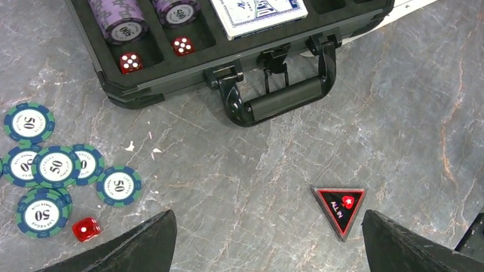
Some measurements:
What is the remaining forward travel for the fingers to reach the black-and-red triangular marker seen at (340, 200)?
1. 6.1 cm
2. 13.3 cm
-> 2.
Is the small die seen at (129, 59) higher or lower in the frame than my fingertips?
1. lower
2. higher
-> 2.
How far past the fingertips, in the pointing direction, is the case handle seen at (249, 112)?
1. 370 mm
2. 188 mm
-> 2.
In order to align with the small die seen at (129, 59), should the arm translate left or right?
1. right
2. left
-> 2.
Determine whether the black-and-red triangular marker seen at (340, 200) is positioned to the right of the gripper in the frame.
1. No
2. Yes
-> 2.
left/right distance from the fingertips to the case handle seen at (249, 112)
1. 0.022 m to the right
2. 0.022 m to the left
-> 2.
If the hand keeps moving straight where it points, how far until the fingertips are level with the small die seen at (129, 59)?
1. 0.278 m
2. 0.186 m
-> 2.
